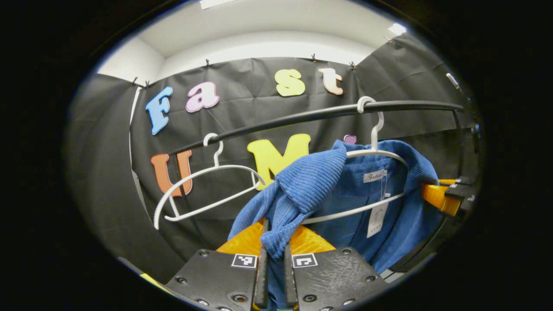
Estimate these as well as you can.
What's the distance from my viewpoint to point x=284, y=64?
[1] 343 mm
[2] 677 mm
[3] 88 mm
[4] 174 mm
2

I want to know how far point x=230, y=121 is from the camera.
[1] 1080 mm
[2] 424 mm
[3] 266 mm
[4] 677 mm
4

Which is the more distant of point x=283, y=128 and the curved black metal rail at x=302, y=115?
[1] the curved black metal rail at x=302, y=115
[2] point x=283, y=128
2

I want to know how far point x=305, y=93 is from the camera.
[1] 715 mm
[2] 1013 mm
1

I need the actual distance from point x=283, y=128 to the curved black metal rail at x=302, y=115, not the on-screen one.
[1] 517 mm
[2] 928 mm
1

Give me the range from the camera to point x=322, y=73.
[1] 715 mm
[2] 343 mm
[3] 495 mm
[4] 237 mm
1

